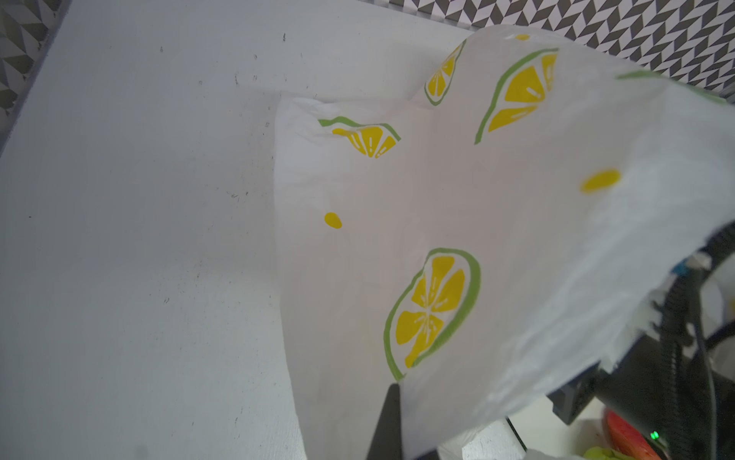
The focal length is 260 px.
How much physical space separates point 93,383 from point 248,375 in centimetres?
13.3

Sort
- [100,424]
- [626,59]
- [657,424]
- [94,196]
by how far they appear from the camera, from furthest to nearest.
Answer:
1. [626,59]
2. [94,196]
3. [100,424]
4. [657,424]

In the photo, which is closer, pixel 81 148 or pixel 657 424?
pixel 657 424

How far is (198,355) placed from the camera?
0.26 meters

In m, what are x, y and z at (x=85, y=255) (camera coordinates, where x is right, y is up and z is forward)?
(-0.304, -0.011, 0.258)

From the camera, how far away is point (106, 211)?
271 mm

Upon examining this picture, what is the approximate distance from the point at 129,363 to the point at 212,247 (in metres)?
0.12

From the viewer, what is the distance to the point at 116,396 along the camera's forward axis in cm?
23.8

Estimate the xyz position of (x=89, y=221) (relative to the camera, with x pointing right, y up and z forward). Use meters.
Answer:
(-0.308, 0.022, 0.266)

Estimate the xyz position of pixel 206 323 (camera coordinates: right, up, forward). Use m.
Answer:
(-0.188, -0.077, 0.265)

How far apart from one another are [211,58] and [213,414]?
0.40m

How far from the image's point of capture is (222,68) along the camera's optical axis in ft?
1.11

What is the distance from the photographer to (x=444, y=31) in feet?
1.47

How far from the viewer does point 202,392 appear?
252 mm

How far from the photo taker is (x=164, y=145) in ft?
0.98

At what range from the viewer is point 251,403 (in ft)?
0.85

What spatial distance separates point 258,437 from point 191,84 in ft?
1.29

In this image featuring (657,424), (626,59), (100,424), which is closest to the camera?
(657,424)

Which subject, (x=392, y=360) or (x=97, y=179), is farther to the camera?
(x=97, y=179)

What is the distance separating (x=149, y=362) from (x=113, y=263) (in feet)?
0.33

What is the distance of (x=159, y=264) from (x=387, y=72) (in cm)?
38.2

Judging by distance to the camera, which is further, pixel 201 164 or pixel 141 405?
pixel 201 164

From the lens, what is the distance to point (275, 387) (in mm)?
265
